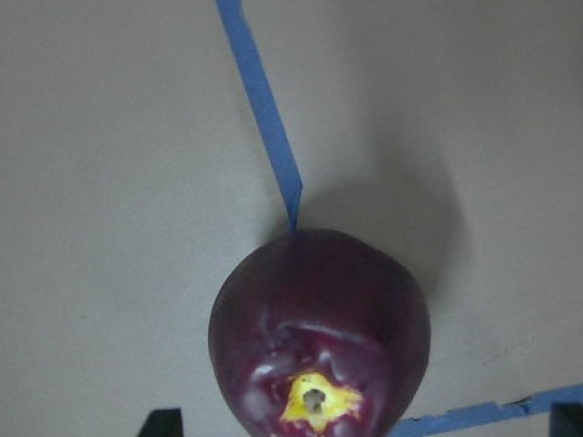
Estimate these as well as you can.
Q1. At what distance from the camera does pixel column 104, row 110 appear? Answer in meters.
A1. Pixel column 104, row 110 sits 0.255m from the camera.

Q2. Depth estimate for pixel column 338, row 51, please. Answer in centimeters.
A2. From the lens, pixel column 338, row 51 is about 22.9cm away.

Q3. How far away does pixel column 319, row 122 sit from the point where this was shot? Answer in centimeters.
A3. The estimated depth of pixel column 319, row 122 from the camera is 23.7cm.

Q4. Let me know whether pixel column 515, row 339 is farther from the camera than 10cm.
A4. yes

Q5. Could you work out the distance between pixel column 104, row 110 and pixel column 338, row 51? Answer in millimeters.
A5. Pixel column 104, row 110 and pixel column 338, row 51 are 102mm apart.

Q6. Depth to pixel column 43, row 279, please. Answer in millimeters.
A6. The distance between the lens and pixel column 43, row 279 is 284mm.

